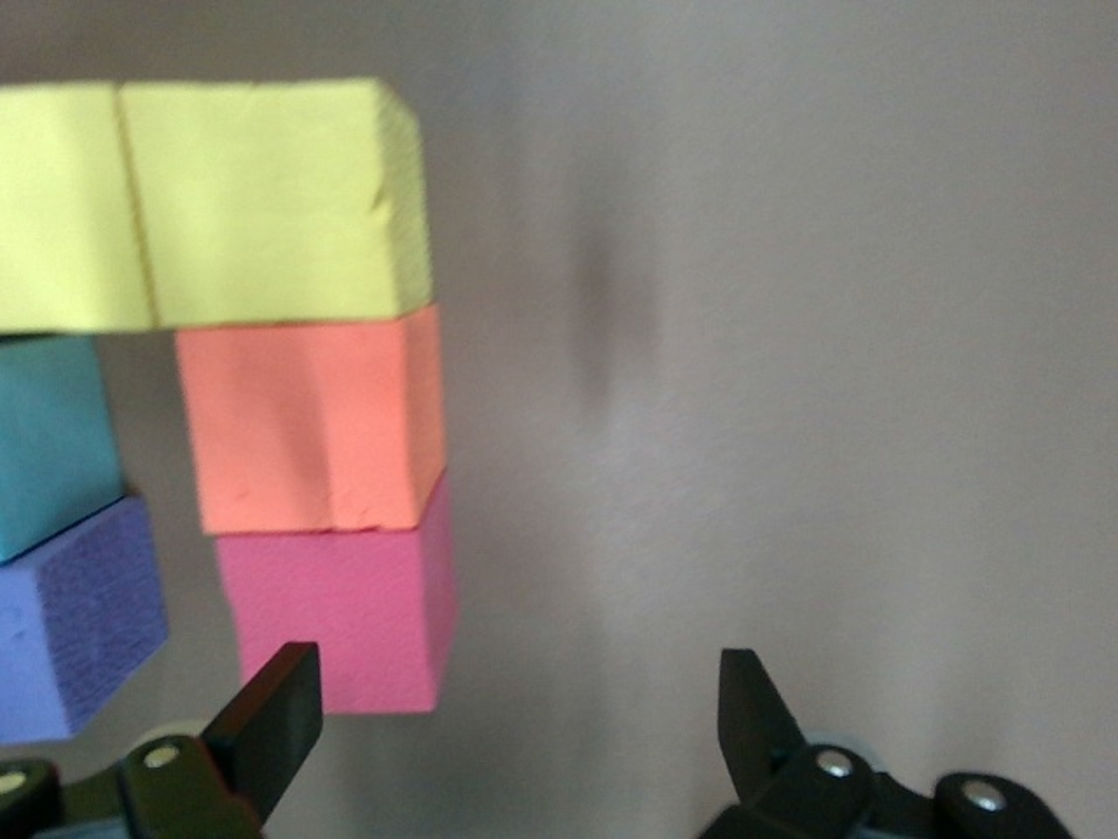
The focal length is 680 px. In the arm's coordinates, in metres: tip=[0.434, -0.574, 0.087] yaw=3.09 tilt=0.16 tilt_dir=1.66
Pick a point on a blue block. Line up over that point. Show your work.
Blue block: at (82, 619)
Going straight down, the gripper lands at: (530, 532)
Offset right in the picture ~ -0.141 m
Offset up in the picture ~ -0.007 m
Picture right, in the arm's axes = (cos(yaw), sin(yaw)) = (cos(3.09), sin(3.09)) = (-0.999, 0.052)
Picture up, in the arm's axes = (-sin(yaw), cos(yaw)) = (-0.052, -0.999)
Move = offset right * picture right + offset up * picture up = -0.141 * (-0.999, 0.052) + (-0.007) * (-0.052, -0.999) = (0.141, 0.000) m
Target = tip + move = (0.434, -0.574) + (0.141, 0.000) = (0.575, -0.574) m
Length of the move = sqrt(0.141**2 + 0.000**2) = 0.141 m
Lined up to begin with (within 0.02 m)? 0.141 >= 0.02, so no
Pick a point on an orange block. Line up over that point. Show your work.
Orange block: at (317, 418)
Going straight down, the gripper lands at: (530, 532)
Offset right in the picture ~ -0.055 m
Offset up in the picture ~ 0.059 m
Picture right, in the arm's axes = (cos(yaw), sin(yaw)) = (cos(3.09), sin(3.09)) = (-0.999, 0.052)
Picture up, in the arm's axes = (-sin(yaw), cos(yaw)) = (-0.052, -0.999)
Move = offset right * picture right + offset up * picture up = -0.055 * (-0.999, 0.052) + 0.059 * (-0.052, -0.999) = (0.052, -0.062) m
Target = tip + move = (0.434, -0.574) + (0.052, -0.062) = (0.486, -0.636) m
Length of the move = sqrt(0.052**2 + (-0.062)**2) = 0.081 m
Lined up to begin with (within 0.02 m)? 0.081 >= 0.02, so no
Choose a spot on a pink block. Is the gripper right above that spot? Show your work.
Pink block: at (371, 595)
Going straight down, the gripper lands at: (530, 532)
Offset right in the picture ~ -0.046 m
Offset up in the picture ~ 0.005 m (measured parallel to the ground, though from here the point appears below the landing spot)
Picture right, in the arm's axes = (cos(yaw), sin(yaw)) = (cos(3.09), sin(3.09)) = (-0.999, 0.052)
Picture up, in the arm's axes = (-sin(yaw), cos(yaw)) = (-0.052, -0.999)
Move = offset right * picture right + offset up * picture up = -0.046 * (-0.999, 0.052) + 0.005 * (-0.052, -0.999) = (0.046, -0.007) m
Target = tip + move = (0.434, -0.574) + (0.046, -0.007) = (0.480, -0.581) m
Length of the move = sqrt(0.046**2 + (-0.007)**2) = 0.047 m
Lined up (within 0.02 m)? 0.047 >= 0.02, so no
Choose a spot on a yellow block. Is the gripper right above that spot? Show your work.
Yellow block: at (72, 266)
Going straight down, the gripper lands at: (530, 532)
Offset right in the picture ~ -0.111 m
Offset up in the picture ~ 0.100 m
Picture right, in the arm's axes = (cos(yaw), sin(yaw)) = (cos(3.09), sin(3.09)) = (-0.999, 0.052)
Picture up, in the arm's axes = (-sin(yaw), cos(yaw)) = (-0.052, -0.999)
Move = offset right * picture right + offset up * picture up = -0.111 * (-0.999, 0.052) + 0.100 * (-0.052, -0.999) = (0.106, -0.106) m
Target = tip + move = (0.434, -0.574) + (0.106, -0.106) = (0.540, -0.680) m
Length of the move = sqrt(0.106**2 + (-0.106)**2) = 0.150 m
Lined up (within 0.02 m)? 0.150 >= 0.02, so no
